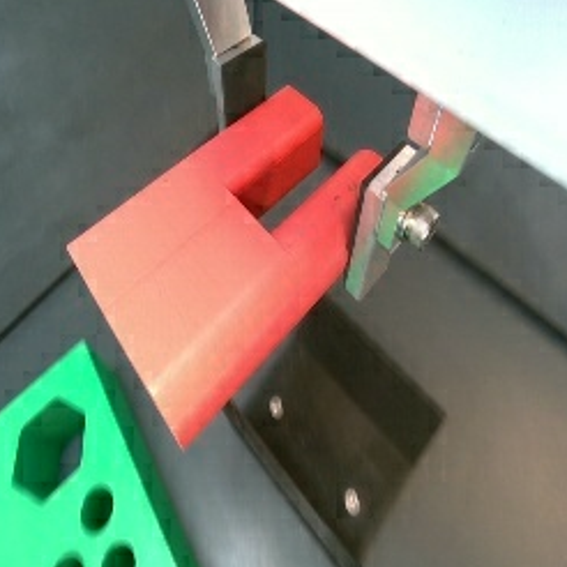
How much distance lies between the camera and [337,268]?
0.138 meters

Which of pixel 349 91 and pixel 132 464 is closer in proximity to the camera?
pixel 132 464

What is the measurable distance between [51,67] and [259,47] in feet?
0.957

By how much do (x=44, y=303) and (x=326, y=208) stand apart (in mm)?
335

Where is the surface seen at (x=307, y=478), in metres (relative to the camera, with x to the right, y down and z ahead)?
(0.018, 0.108, 0.268)

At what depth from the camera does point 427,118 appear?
0.349 ft

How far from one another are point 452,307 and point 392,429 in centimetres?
10.7

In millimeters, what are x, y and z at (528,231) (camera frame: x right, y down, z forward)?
(206, -33, 305)

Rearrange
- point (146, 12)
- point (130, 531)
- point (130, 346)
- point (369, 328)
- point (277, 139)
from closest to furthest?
point (130, 346) → point (277, 139) → point (130, 531) → point (369, 328) → point (146, 12)

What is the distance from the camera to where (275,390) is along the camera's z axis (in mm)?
296

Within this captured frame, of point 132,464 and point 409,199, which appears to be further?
point 132,464

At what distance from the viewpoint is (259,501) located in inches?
10.66

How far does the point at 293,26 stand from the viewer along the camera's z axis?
40.4cm

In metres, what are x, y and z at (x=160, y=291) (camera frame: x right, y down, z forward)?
(-0.040, 0.002, 0.115)

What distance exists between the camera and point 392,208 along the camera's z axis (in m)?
0.113

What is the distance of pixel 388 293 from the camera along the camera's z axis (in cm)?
33.2

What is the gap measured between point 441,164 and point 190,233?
82 millimetres

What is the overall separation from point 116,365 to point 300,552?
0.197 meters

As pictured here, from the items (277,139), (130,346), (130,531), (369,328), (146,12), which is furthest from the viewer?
(146,12)

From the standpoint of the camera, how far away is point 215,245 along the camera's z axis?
12.4cm

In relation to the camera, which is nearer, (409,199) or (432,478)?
(409,199)

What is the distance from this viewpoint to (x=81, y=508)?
230 millimetres

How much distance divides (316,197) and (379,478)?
0.624ft
